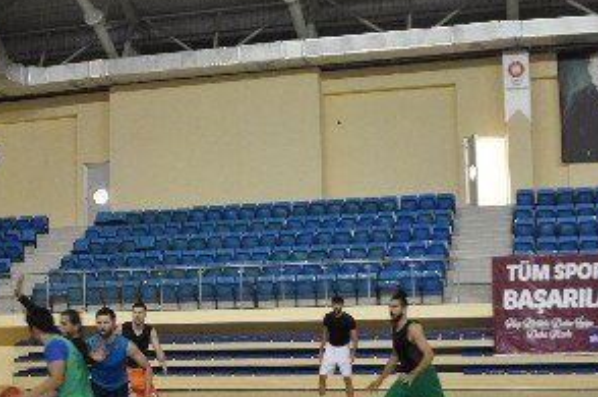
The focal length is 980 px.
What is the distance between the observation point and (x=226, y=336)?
832 inches

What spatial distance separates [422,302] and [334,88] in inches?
297

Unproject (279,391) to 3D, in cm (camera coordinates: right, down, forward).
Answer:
(-39, 392, 1983)

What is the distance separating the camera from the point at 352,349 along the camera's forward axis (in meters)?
15.6

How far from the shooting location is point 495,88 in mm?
25145

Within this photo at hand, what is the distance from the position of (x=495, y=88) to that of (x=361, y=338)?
7.96m

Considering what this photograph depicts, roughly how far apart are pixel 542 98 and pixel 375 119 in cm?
399

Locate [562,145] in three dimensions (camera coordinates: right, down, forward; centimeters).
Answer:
(629, -123, 2501)

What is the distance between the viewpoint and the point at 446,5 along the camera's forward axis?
83.6 ft

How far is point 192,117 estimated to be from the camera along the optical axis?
2579 centimetres

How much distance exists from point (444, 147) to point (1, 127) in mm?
12274

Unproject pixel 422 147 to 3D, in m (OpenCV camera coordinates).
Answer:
(3.04, -1.25, 25.55)

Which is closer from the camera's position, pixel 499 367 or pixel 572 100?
pixel 499 367

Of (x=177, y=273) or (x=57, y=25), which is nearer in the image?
(x=177, y=273)

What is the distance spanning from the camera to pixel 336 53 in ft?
78.6

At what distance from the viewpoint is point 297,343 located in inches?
797

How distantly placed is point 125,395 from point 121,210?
17.0 meters

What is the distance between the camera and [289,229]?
23.1 metres

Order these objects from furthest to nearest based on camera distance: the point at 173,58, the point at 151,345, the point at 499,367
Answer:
the point at 173,58, the point at 499,367, the point at 151,345

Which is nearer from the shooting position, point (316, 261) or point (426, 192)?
point (316, 261)

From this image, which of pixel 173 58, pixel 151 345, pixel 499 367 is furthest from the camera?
pixel 173 58

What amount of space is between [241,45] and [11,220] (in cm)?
755

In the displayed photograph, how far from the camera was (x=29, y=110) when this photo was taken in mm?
27165
